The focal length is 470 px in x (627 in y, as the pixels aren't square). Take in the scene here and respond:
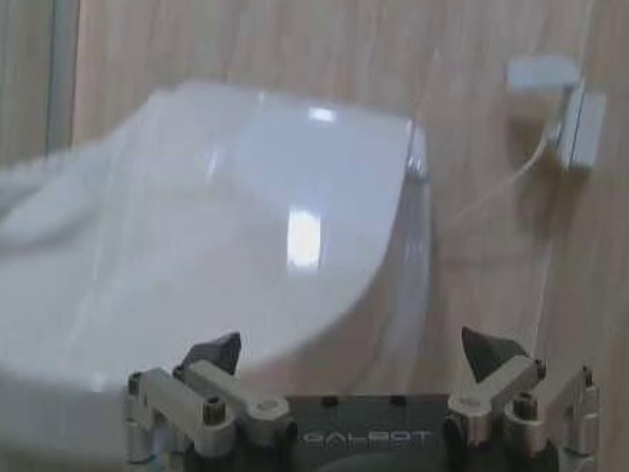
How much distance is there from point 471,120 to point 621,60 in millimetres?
291

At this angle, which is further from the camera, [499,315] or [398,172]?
[499,315]

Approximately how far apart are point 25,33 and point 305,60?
558 mm

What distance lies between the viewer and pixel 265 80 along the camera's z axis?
0.934m

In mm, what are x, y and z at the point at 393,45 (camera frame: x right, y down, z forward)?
(157, -283, 897)

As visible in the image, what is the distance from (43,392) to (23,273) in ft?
0.404

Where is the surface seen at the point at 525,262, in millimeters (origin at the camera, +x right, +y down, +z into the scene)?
(385, 36, 831)

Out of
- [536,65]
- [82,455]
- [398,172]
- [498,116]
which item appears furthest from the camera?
[498,116]

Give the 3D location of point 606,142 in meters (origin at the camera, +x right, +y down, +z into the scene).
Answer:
(0.435, -0.104, 0.662)

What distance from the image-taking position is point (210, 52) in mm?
947

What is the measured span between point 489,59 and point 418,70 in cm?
14.0

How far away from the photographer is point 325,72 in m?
0.922

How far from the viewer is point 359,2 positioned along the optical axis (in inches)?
35.38

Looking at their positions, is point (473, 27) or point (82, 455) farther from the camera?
point (473, 27)

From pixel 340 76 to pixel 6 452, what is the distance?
2.443 feet

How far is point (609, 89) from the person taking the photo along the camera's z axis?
68.1 centimetres

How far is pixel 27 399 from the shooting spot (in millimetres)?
283

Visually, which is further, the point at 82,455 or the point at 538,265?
the point at 538,265

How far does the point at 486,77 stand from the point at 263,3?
0.460 m

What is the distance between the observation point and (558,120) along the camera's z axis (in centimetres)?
78.1

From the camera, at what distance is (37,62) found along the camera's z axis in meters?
0.938

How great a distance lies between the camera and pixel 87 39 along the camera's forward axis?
989mm

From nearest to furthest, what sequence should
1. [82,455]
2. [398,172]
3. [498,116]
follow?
[82,455], [398,172], [498,116]
